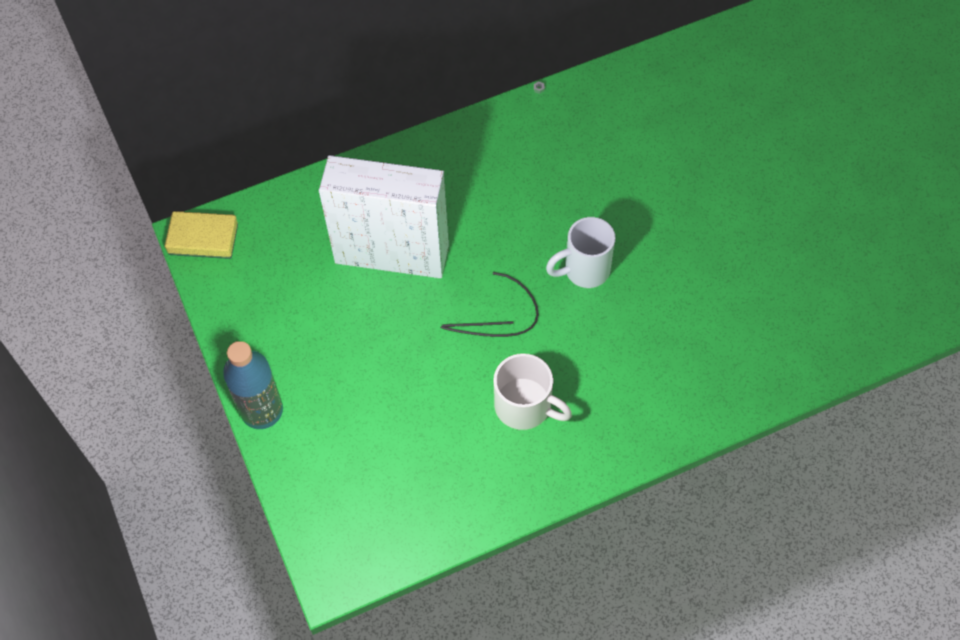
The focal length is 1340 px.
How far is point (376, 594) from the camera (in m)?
1.780
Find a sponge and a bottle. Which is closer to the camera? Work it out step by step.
Sponge: pixel (201, 235), depth ≈ 201.7 cm
Bottle: pixel (252, 387), depth ≈ 178.0 cm
Compare the depths: 178.0 < 201.7
Answer: bottle
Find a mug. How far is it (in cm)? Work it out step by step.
Position in the image: (588, 243)
Edge pixels: (573, 282), (597, 218)
Size in pixels = √((597 − 573)² + (282 − 218)²) = 68 px
True size ≈ 10.1 cm
Depth = focal length × true size / size in pixels = 1340 × 10.1 / 68 = 199.0 cm
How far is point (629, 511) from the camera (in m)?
2.686
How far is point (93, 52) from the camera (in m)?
2.200
